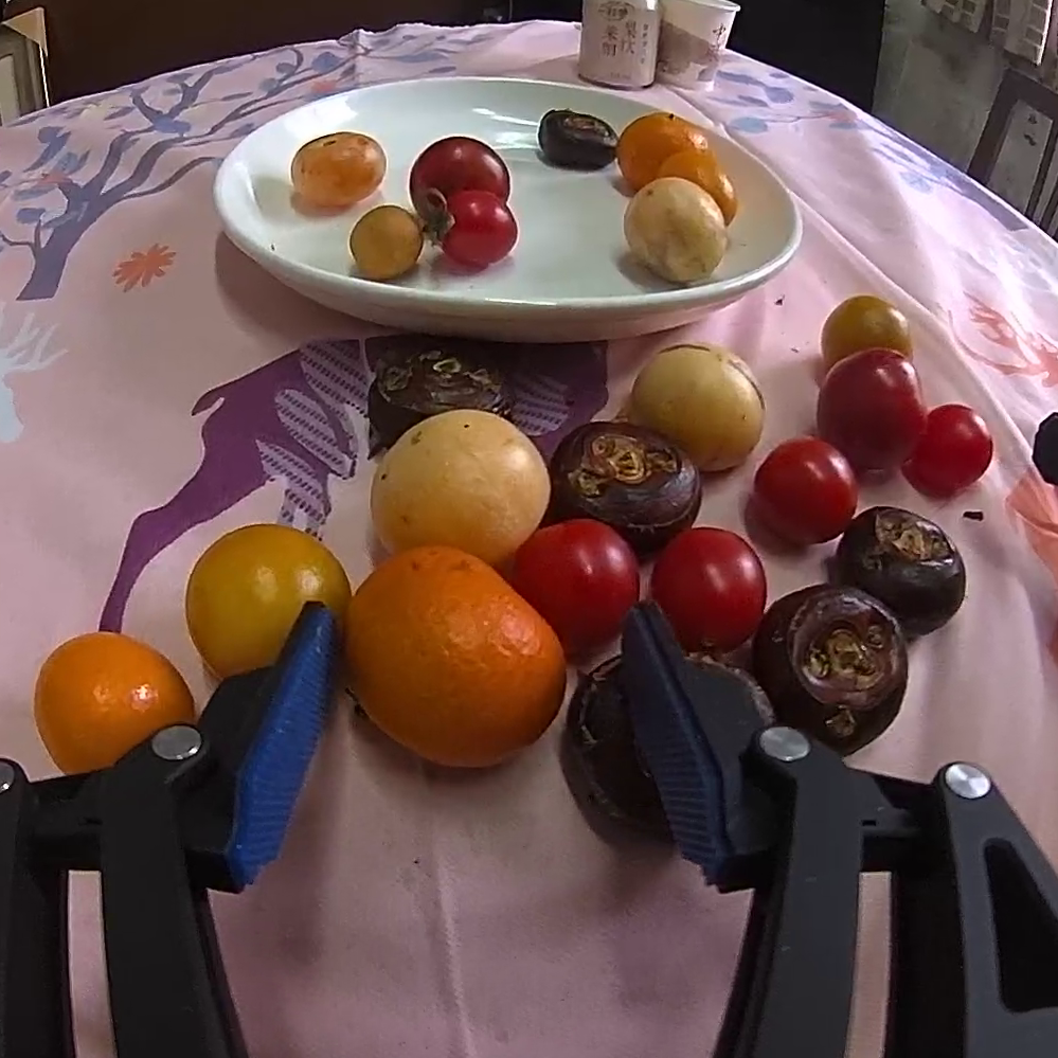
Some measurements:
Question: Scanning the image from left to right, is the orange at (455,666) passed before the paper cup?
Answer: yes

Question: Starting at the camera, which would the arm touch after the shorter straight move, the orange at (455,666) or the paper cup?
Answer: the orange

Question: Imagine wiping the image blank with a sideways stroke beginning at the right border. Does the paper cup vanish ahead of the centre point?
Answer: yes

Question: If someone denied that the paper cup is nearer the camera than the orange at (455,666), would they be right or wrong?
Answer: right

